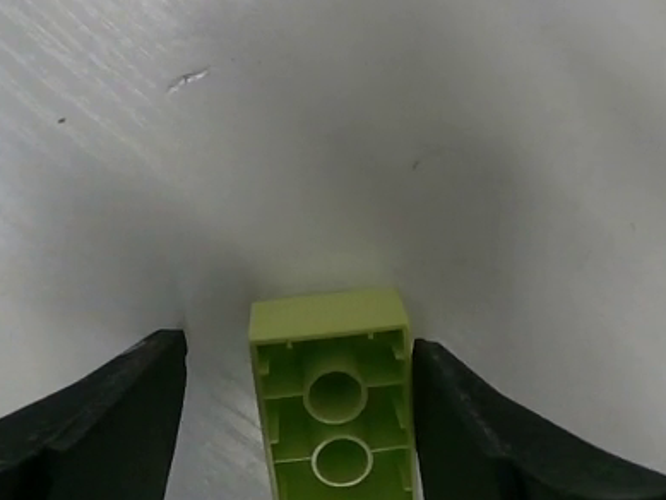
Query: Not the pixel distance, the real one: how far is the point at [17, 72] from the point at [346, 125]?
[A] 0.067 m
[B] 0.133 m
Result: A
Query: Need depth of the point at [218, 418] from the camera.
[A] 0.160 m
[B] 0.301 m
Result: A
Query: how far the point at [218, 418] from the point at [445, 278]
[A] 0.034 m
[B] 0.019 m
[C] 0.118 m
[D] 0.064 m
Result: D
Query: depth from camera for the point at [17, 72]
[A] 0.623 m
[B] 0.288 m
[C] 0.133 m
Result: C
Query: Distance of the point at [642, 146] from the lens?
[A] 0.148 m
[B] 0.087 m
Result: A
